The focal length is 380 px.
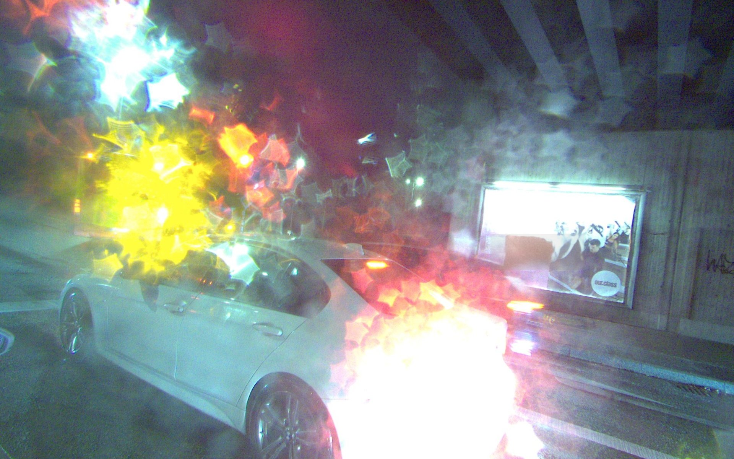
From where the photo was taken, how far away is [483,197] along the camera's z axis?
1079 centimetres

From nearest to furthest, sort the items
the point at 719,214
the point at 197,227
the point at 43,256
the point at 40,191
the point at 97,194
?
the point at 719,214, the point at 43,256, the point at 97,194, the point at 197,227, the point at 40,191

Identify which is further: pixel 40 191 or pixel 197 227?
pixel 40 191

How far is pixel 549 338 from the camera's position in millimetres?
9704

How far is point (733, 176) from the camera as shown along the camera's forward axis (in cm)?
831

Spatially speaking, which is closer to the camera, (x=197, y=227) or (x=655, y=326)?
(x=655, y=326)

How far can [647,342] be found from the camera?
7.53 metres

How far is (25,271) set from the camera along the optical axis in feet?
24.5

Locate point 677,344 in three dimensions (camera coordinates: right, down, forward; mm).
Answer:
(7111, 2314, 8683)

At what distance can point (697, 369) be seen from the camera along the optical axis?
5.95 meters

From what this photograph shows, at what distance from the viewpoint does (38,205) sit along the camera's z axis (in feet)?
129

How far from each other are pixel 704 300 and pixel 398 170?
3050 centimetres

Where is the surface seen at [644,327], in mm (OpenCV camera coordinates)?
(6500, 1989, 8891)

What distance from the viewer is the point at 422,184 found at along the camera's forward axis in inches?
1403

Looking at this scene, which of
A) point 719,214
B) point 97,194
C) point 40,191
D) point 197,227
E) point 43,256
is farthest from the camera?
point 40,191

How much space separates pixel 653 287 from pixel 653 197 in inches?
81.0

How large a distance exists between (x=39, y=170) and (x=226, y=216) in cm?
4223

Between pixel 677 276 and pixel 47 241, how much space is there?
710 inches

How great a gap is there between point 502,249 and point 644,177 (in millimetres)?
3679

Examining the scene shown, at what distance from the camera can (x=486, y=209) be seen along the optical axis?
35.3 feet

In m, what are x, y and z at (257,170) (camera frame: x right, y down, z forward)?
(-3.62, -2.18, 12.26)

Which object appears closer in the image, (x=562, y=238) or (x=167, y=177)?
(x=562, y=238)

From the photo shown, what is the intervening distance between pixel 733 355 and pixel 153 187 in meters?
15.9
